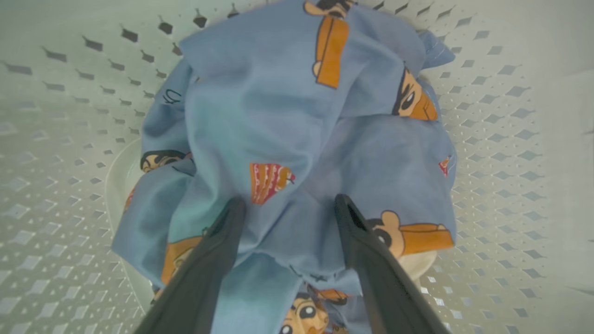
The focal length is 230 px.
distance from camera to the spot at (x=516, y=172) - 4.7 inches
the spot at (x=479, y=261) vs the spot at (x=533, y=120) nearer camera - The spot at (x=533, y=120)
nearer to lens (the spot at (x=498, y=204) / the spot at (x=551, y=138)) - The spot at (x=551, y=138)
